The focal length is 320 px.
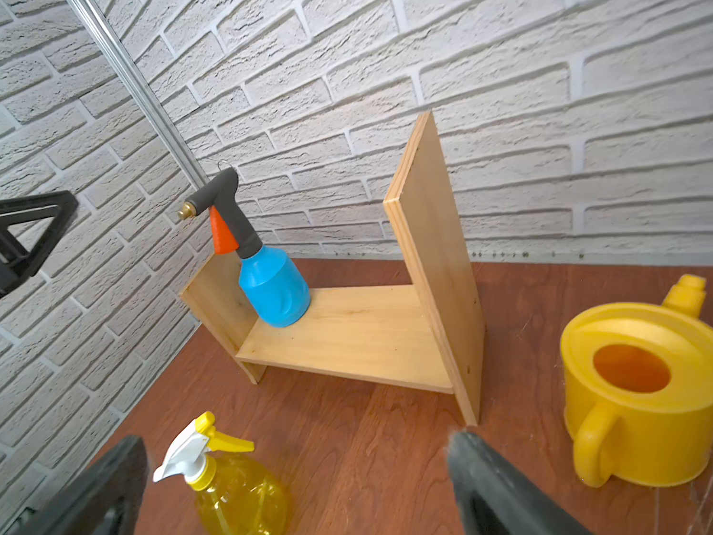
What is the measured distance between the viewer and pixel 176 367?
685 millimetres

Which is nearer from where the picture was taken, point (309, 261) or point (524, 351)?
point (524, 351)

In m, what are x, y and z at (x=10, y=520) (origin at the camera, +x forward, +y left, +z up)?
(0.519, 0.678, -0.467)

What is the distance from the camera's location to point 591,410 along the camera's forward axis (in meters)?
0.286

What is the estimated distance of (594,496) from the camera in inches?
13.24

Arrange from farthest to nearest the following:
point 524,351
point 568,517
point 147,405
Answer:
point 147,405 > point 524,351 > point 568,517

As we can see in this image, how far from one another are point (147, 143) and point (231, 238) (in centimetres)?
49.5

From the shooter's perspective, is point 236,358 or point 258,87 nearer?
point 236,358

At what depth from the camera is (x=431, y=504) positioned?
367 millimetres

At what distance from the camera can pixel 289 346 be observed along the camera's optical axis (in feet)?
1.639

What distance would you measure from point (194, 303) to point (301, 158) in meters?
0.356

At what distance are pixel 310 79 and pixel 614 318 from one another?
49.8 cm

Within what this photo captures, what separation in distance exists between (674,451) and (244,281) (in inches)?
18.53

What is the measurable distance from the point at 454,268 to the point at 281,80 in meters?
0.433

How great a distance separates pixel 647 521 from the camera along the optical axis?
0.316 meters

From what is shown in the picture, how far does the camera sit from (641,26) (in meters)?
0.381

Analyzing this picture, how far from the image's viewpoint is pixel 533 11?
1.307 ft

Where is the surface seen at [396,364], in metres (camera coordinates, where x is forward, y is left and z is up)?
(0.414, -0.045, -0.113)

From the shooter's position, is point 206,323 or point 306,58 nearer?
point 206,323

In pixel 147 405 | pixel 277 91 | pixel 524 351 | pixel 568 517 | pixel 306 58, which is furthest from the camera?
pixel 147 405

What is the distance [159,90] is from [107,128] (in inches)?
5.68

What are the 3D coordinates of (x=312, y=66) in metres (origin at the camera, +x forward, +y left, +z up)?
(0.520, 0.075, 0.305)

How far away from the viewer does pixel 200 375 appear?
0.640 meters
